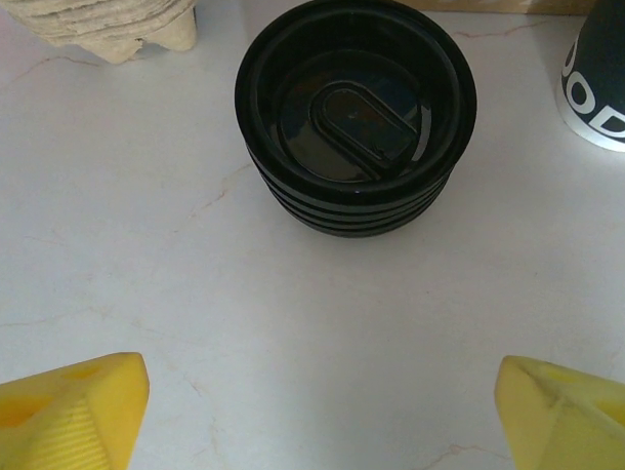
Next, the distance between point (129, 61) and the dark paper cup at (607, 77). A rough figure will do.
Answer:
0.26 m
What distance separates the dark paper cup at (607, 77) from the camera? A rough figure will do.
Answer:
0.16 m
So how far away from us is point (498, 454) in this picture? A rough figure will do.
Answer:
0.17 m
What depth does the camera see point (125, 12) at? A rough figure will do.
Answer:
0.19 m
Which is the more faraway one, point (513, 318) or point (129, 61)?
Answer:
Point (129, 61)
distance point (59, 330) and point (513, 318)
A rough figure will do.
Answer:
0.23 m
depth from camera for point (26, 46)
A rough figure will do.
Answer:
0.26 m
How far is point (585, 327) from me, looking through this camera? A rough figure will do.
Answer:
0.18 m
